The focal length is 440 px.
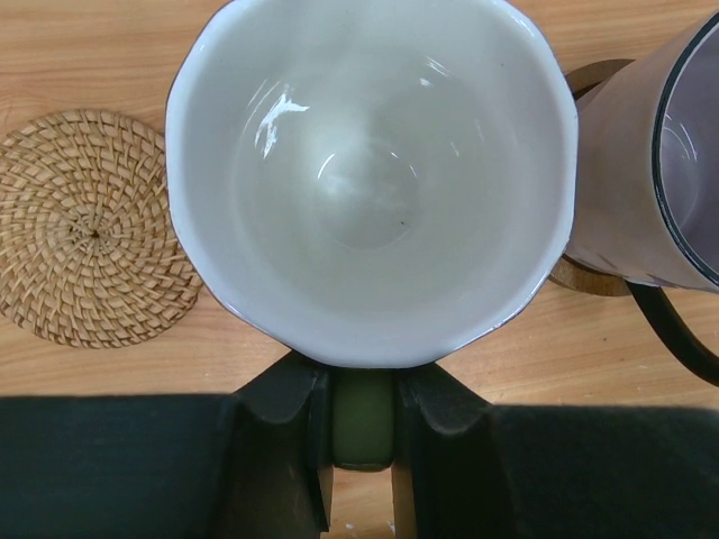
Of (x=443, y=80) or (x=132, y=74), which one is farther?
(x=132, y=74)

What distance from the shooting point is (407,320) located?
0.097m

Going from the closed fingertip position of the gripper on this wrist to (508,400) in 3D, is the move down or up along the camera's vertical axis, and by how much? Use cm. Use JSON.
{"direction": "down", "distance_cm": 4.6}

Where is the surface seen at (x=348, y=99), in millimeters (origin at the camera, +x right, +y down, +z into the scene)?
(-4, -42, 106)

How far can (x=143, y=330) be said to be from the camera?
0.660 feet

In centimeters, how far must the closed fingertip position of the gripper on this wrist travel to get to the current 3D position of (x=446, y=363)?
8.4

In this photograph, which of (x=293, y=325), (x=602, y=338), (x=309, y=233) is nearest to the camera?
(x=293, y=325)

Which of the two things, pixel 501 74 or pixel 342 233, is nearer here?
pixel 501 74

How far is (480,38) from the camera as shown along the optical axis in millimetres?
90

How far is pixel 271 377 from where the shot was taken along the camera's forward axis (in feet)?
0.299

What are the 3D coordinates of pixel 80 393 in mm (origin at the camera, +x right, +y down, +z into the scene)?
(-136, 57, 206)

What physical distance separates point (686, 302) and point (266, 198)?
0.226m

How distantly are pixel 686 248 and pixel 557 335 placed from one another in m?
0.108

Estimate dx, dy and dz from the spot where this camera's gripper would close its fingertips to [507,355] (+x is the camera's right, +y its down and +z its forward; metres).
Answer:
(0.071, 0.023, 0.070)

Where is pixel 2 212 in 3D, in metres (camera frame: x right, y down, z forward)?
(-0.162, -0.027, 0.193)

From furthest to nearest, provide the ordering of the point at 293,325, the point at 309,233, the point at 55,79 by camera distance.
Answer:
the point at 55,79
the point at 309,233
the point at 293,325

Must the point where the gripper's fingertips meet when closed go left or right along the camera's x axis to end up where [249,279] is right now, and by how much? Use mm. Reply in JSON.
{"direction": "left", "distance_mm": 23}

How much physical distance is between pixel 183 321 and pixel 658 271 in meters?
0.194

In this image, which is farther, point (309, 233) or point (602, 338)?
point (602, 338)

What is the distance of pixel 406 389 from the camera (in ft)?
0.284

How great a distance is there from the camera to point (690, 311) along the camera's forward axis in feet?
0.736

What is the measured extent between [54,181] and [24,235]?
2.8cm

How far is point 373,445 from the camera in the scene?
9.5 cm

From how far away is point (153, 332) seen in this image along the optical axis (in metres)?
0.202

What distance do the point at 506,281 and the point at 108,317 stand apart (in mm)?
183

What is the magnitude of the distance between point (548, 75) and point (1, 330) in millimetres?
244

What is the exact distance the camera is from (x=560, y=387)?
0.732 feet
